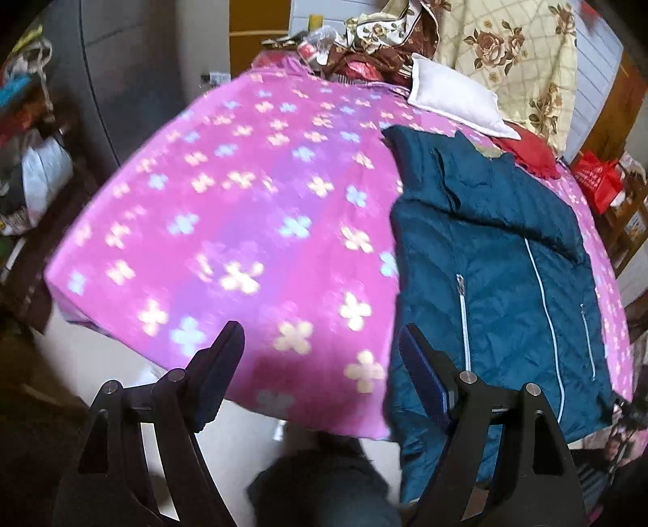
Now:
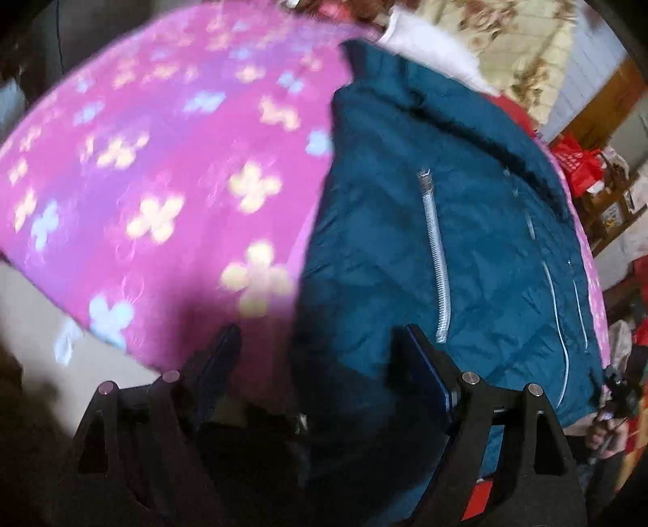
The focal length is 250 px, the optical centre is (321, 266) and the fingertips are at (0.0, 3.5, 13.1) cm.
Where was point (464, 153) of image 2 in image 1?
[490, 242]
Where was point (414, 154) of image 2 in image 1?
[453, 259]
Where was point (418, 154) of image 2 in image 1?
[456, 258]
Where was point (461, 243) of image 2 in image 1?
[481, 330]
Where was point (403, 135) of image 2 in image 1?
[445, 243]
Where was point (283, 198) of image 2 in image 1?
[372, 316]
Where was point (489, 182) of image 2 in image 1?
[508, 264]
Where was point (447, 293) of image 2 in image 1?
[470, 366]
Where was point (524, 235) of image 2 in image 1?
[533, 303]
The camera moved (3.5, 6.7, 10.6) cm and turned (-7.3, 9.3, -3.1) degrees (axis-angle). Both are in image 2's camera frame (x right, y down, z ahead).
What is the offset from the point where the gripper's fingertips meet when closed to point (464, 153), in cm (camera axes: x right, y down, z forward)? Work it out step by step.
Match in image 1: (490, 242)
Lens distortion: too large to triangulate
Depth by eye: about 23.4 cm
Right of the camera: about 16.6 cm
Down from the camera: about -13.2 cm
From the fingertips = (right, down, depth) - fingertips = (16.6, -13.2, 23.4) - (0.0, 3.5, 13.1) = (16.6, -16.7, 10.3) cm
Would the fingertips close on that exact spot? no
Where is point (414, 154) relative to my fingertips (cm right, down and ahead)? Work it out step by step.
Match in image 1: (453, 259)
Lens distortion: too large to triangulate
Depth by eye: about 19.8 cm
Right of the camera: about 8.4 cm
Down from the camera: about -10.1 cm
From the fingertips = (right, down, depth) - fingertips = (8.4, -10.1, 19.8) - (0.0, 3.5, 13.1) = (8.4, -13.6, 6.7) cm
Would the fingertips close on that exact spot? no
